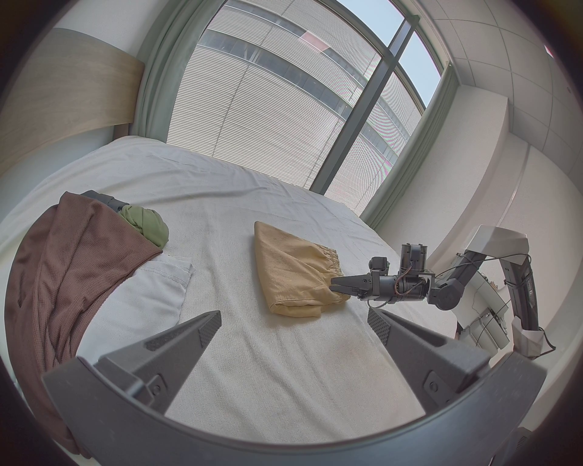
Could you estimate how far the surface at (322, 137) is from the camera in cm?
125.5 centimeters from the camera.
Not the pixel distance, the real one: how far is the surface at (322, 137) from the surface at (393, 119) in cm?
It comes to 85.8 centimeters.
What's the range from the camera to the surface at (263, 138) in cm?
Its depth is about 109.3 centimeters.
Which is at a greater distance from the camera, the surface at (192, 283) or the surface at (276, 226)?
My answer is the surface at (276, 226).
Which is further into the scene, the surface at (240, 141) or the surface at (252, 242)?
The farther one is the surface at (240, 141).
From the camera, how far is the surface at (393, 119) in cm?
The camera is 124.7 centimeters from the surface at (393, 119).
